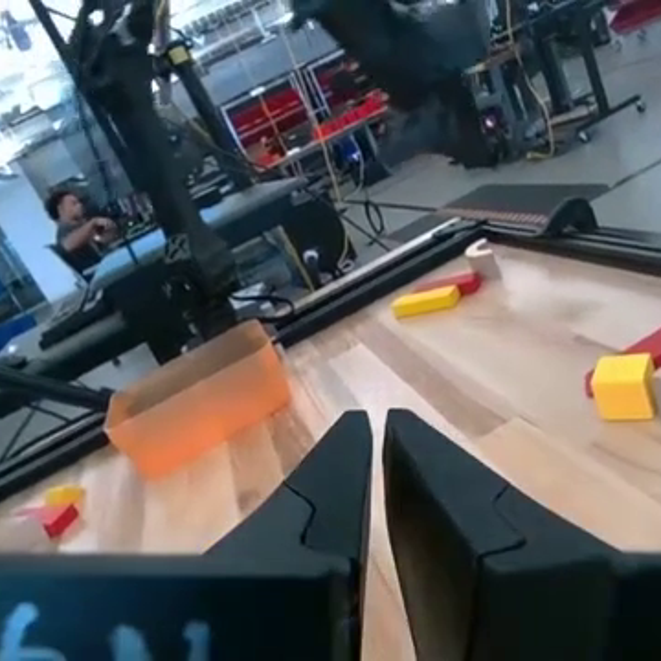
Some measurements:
Suppose a hand presses on the camera-view right side of the yellow cube near x=621, y=379 and shoves it sideways; will the yellow cube near x=621, y=379 go away from the gripper or toward the gripper? toward the gripper
Would you agree or disagree with calling it a mistake to say the yellow cube near x=621, y=379 is left of the gripper from the camera's view? agree
